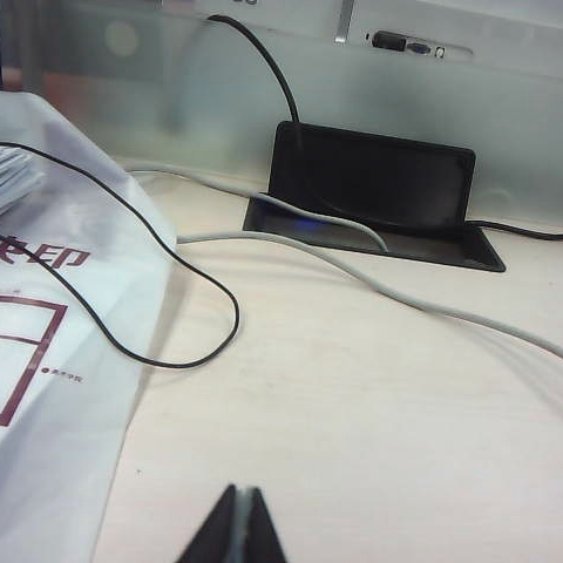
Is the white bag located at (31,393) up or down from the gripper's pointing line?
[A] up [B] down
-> B
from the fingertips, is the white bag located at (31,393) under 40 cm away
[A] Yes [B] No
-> A
